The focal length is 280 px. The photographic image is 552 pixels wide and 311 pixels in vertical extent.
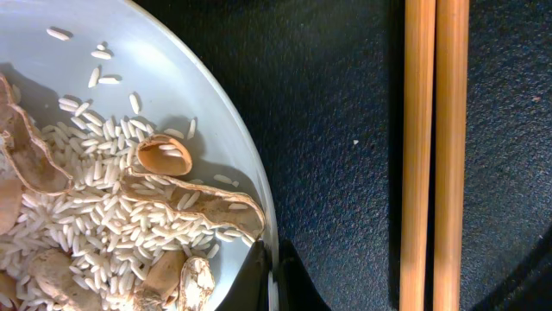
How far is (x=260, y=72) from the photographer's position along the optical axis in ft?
0.306

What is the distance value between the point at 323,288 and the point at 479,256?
2.23 inches

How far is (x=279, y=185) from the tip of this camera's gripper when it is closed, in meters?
0.024

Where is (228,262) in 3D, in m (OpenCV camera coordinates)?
(-0.018, 0.039, 0.103)

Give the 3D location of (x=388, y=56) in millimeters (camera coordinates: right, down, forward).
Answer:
(35, -32, 88)

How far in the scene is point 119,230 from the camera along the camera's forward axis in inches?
3.89

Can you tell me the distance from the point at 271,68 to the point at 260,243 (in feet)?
0.186

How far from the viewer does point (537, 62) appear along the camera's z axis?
0.277 ft

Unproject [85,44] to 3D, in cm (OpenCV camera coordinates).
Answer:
(-6.6, -3.9, 9.6)

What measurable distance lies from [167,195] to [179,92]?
36 millimetres

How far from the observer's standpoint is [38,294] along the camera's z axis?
3.81 inches

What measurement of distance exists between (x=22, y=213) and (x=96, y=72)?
0.056 m

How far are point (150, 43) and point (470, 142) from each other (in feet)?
0.363

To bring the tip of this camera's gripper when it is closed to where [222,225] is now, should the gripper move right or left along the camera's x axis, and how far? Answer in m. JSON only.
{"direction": "left", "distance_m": 0.018}

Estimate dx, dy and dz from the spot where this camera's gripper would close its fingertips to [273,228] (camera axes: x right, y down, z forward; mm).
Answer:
(0, -9, 2)

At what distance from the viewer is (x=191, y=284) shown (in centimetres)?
10.1

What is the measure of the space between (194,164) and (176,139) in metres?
0.011

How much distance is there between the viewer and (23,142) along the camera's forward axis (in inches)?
3.78

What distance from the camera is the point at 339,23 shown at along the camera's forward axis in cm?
8.7

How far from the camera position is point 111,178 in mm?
98

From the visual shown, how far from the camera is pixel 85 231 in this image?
9.9 centimetres
